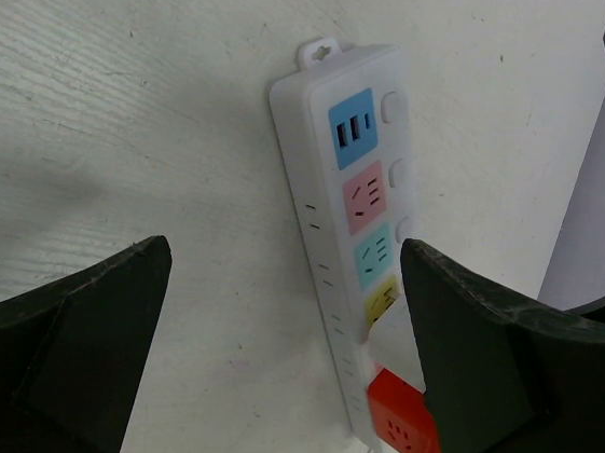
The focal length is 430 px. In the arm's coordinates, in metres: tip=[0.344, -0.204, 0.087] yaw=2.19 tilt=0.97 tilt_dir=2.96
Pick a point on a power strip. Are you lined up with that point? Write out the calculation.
Power strip: at (340, 110)
Where the gripper would land if lowered straight down: (181, 209)
Offset right in the image ≈ 0.070 m
Offset up in the image ≈ 0.043 m
Image right, in the arm's axes = (cos(yaw), sin(yaw)) = (cos(2.19), sin(2.19)) = (-0.580, 0.814)
Image up, in the arm's axes = (-sin(yaw), cos(yaw)) = (-0.814, -0.580)
Move = offset right × image right + offset up × image up = 0.070 × (-0.580, 0.814) + 0.043 × (-0.814, -0.580) = (-0.076, 0.032) m
Target = tip + move = (0.344, -0.204) + (-0.076, 0.032) = (0.268, -0.172) m
Length of the move = √((-0.076)² + 0.032²) = 0.082 m
Lined up (within 0.02 m)? 0.082 ≥ 0.02, so no
